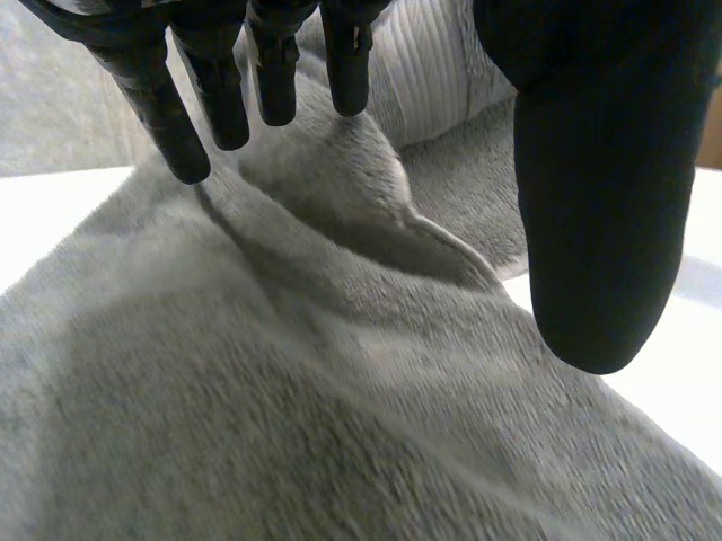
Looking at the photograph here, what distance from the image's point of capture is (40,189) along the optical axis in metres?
0.53

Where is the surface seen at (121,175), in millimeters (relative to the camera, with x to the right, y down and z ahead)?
(-327, -135, 597)

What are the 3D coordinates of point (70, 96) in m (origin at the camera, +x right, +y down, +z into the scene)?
(-0.382, -0.234, 0.575)

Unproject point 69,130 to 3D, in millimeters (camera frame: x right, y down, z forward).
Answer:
(-391, -193, 587)

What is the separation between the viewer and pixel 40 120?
0.57 metres

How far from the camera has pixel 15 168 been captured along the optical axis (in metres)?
0.57

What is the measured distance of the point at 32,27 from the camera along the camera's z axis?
1.752 ft

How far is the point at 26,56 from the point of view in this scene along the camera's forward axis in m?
0.54

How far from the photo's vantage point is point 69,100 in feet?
1.89

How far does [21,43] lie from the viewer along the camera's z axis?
53.4 centimetres

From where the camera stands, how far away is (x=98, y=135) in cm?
60.5

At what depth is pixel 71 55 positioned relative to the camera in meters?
0.56
